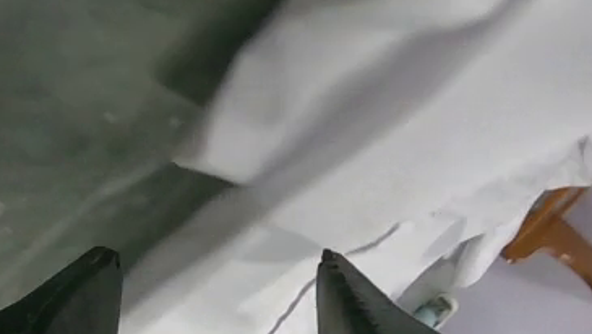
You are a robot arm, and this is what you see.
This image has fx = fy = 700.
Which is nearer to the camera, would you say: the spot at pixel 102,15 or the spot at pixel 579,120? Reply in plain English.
The spot at pixel 102,15 is nearer.

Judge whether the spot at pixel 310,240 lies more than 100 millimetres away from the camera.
yes

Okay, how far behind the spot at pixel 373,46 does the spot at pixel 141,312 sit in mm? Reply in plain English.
Roughly 42 millimetres.

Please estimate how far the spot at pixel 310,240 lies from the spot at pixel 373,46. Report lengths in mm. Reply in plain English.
Roughly 55 millimetres in a straight line.

